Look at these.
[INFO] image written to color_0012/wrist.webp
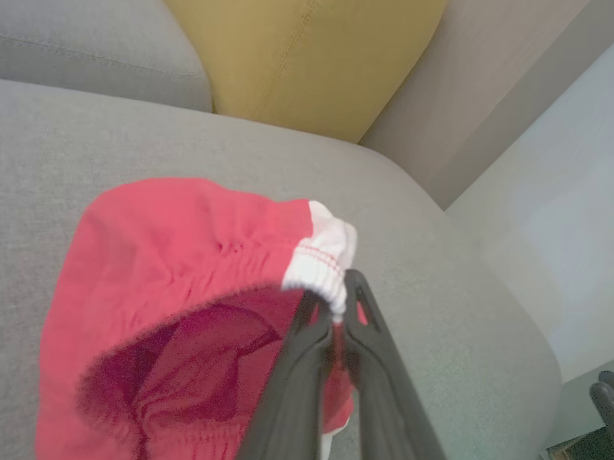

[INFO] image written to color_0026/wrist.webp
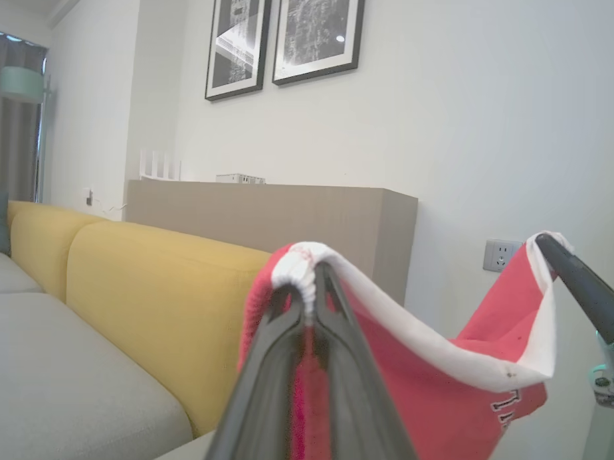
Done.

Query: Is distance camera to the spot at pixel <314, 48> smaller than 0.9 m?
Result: nope
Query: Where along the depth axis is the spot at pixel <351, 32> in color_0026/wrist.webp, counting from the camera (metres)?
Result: 1.249 m
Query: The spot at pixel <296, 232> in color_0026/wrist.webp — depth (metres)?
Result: 1.018 m
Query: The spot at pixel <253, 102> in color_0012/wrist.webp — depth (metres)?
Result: 0.596 m
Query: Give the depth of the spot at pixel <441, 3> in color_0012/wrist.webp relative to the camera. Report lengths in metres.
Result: 0.601 m
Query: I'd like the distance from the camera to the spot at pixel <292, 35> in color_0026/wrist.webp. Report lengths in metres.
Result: 1.441 m
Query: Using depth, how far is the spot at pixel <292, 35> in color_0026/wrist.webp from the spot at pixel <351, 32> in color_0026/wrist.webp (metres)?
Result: 0.316 m
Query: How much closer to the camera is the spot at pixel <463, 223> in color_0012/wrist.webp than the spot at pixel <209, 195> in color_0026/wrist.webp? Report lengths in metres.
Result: 0.414 m
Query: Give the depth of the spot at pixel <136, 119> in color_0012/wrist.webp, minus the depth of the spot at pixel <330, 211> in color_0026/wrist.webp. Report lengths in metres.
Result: -0.602 m
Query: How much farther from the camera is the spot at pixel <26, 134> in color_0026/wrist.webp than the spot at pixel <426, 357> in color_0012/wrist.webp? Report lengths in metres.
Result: 2.671 m
